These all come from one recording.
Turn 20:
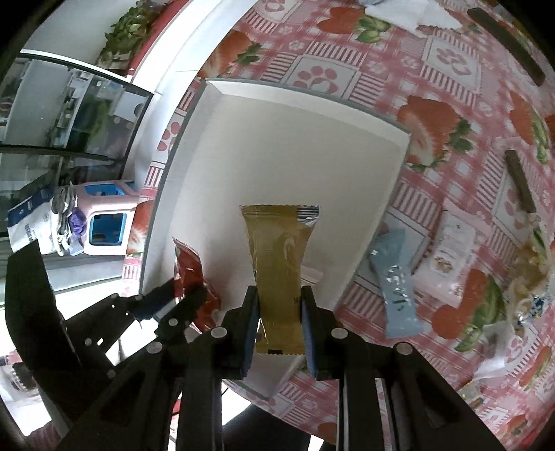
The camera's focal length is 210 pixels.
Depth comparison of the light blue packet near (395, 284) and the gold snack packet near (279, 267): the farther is the light blue packet.
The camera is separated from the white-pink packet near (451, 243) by 5.2 inches.
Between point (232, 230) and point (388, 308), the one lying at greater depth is point (232, 230).
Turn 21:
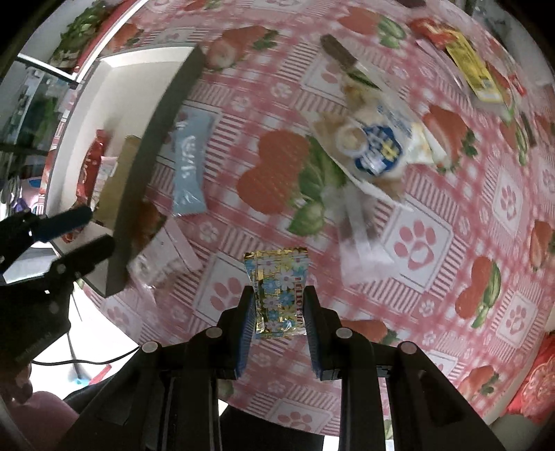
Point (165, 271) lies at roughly 9.1 inches from the camera.
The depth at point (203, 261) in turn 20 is 8.2 inches.
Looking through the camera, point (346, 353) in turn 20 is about 2.4 inches away.
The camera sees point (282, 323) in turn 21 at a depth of 5.0 inches.
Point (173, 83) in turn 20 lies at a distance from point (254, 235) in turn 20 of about 53.7 inches.
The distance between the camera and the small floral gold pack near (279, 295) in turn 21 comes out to 4.8 inches.
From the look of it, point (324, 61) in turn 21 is 7.8 inches from the camera.
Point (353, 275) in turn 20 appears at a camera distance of 6.4 inches.
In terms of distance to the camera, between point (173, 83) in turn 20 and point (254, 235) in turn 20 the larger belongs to point (173, 83) in turn 20.
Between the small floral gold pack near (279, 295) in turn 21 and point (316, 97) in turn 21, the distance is 8.4 inches.
